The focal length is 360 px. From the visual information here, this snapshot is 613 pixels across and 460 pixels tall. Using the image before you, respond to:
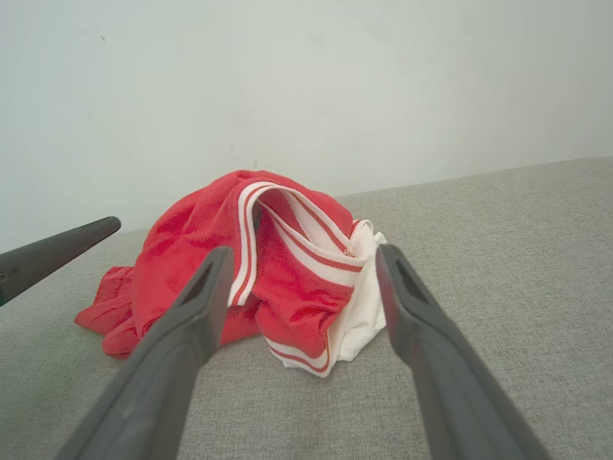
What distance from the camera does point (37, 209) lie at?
723mm

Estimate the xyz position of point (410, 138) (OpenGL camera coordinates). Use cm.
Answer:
(17.6, 15.6, -59.8)

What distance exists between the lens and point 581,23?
0.49 metres

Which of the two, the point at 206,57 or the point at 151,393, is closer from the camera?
the point at 151,393

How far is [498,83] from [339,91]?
0.822ft

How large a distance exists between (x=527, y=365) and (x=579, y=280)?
0.09 metres

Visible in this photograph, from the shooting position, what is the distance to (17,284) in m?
0.20

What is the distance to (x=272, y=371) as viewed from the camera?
0.726 feet

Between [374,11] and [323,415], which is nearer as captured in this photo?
[323,415]

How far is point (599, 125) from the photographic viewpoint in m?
0.56

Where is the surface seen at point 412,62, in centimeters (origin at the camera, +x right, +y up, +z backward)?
(16.3, 25.8, -53.5)

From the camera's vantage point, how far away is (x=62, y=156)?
2.157 feet

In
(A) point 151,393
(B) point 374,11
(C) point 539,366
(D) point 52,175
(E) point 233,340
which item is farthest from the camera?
(D) point 52,175

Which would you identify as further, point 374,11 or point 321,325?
point 374,11

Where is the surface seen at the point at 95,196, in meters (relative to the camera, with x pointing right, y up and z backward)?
(-0.411, 0.065, -0.696)

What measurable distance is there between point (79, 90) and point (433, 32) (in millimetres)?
579

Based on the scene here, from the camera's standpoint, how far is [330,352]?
20.7cm

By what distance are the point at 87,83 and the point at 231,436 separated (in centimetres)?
61.9

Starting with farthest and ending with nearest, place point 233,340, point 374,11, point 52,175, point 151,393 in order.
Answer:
point 52,175, point 374,11, point 233,340, point 151,393

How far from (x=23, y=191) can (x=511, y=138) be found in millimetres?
919

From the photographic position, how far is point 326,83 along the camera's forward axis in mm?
560

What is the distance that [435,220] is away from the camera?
13.17 inches
